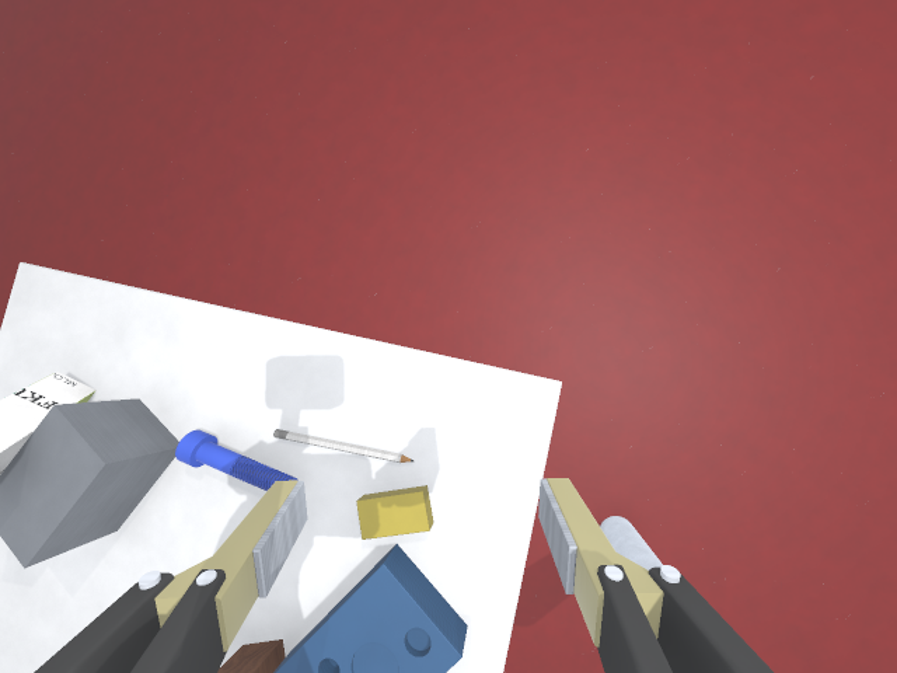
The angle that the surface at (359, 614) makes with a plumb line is 90 degrees.
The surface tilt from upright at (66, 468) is 90 degrees.
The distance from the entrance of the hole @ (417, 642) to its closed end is 7 millimeters.
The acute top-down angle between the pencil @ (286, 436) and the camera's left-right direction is 9 degrees.
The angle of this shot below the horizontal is 79 degrees.
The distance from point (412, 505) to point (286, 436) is 137 millimeters.
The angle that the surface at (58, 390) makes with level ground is 90 degrees.
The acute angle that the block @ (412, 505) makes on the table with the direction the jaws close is 10 degrees.
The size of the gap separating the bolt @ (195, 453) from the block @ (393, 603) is 97 millimeters.
